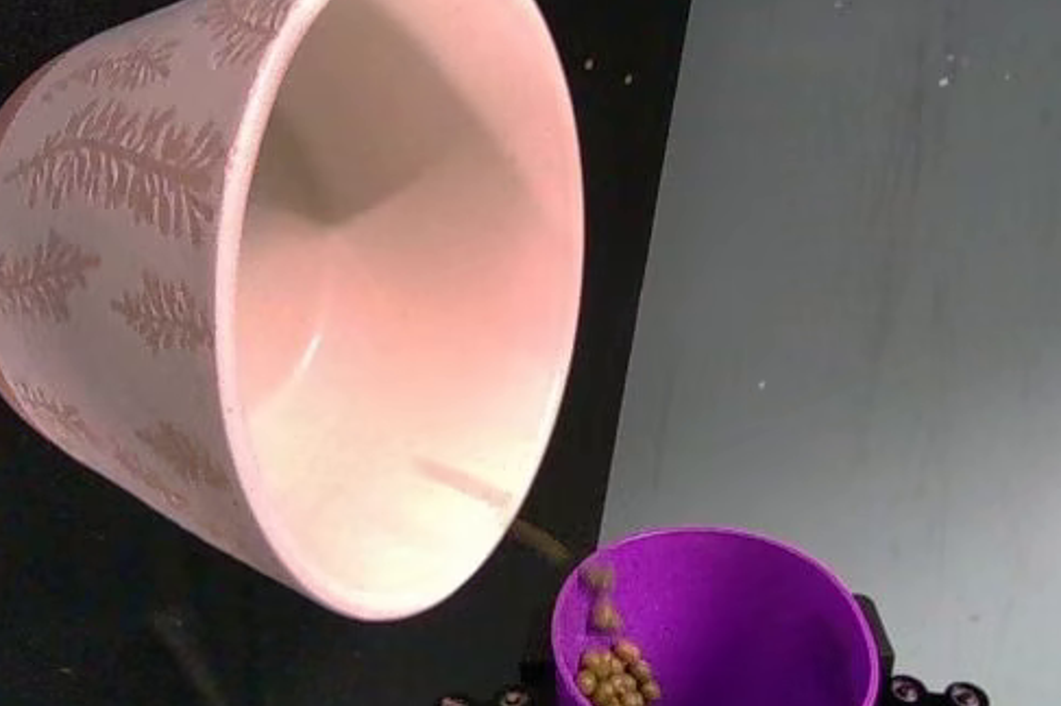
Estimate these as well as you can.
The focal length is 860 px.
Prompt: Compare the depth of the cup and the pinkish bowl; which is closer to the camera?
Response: pinkish bowl

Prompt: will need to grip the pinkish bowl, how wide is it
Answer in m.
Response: 0.134

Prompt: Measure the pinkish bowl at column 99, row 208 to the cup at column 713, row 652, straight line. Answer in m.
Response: 0.130

